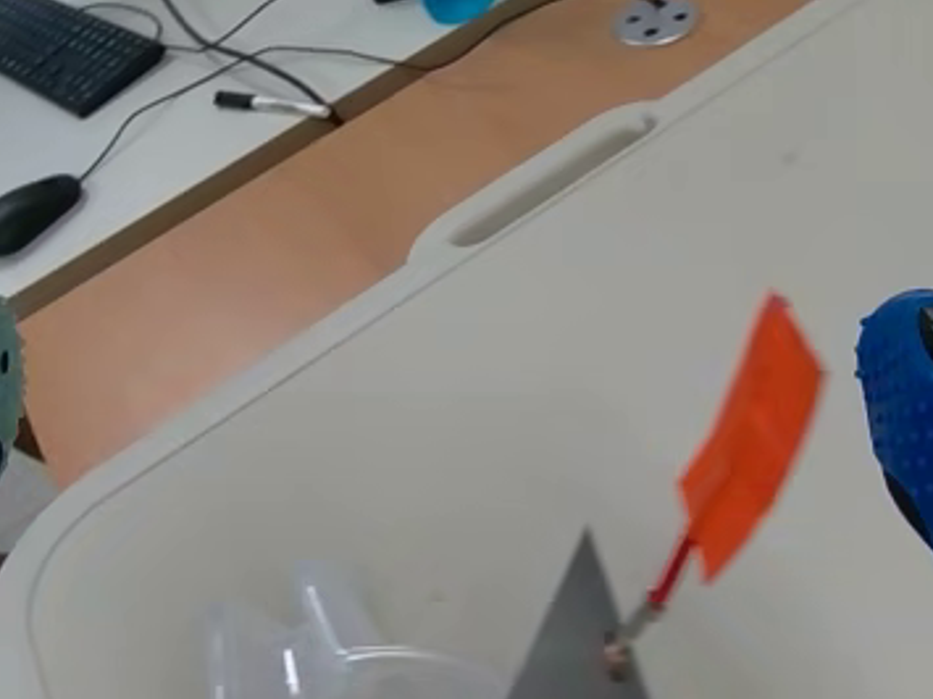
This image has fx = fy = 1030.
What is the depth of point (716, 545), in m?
0.134
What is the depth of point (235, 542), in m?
0.342
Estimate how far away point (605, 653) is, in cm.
15.5
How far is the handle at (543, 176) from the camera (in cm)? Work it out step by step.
True size: about 12.6 cm
Endpoints: (411, 261), (652, 107)
Size in pixels = sqrt((652 - 411)^2 + (261 - 107)^2) = 286 px
Depth = focal length * true size / size in pixels = 1030 * 12.6 / 286 = 45.4 cm
